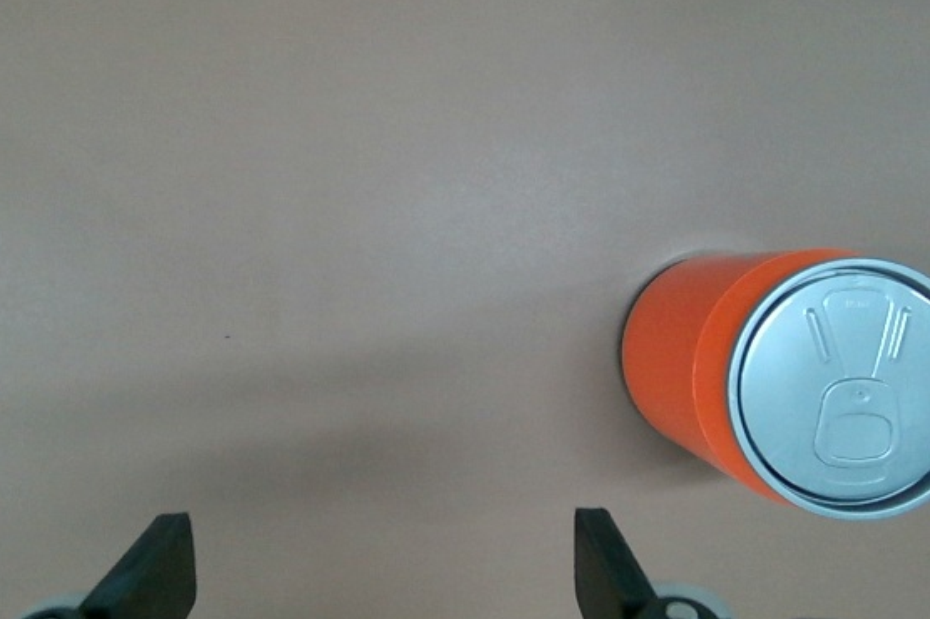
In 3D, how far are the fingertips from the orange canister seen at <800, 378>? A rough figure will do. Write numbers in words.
thirty-four centimetres
